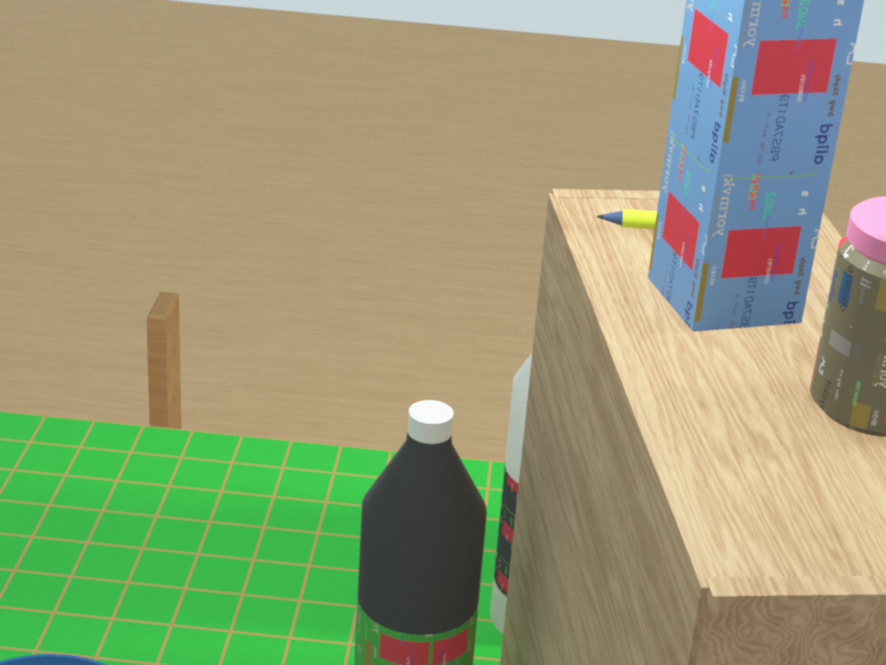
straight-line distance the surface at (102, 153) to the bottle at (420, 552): 347cm
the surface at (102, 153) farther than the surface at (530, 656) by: 321cm
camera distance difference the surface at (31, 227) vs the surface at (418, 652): 281cm
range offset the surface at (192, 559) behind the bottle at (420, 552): 35cm
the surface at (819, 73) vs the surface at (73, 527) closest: the surface at (819, 73)
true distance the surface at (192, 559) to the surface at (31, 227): 267cm
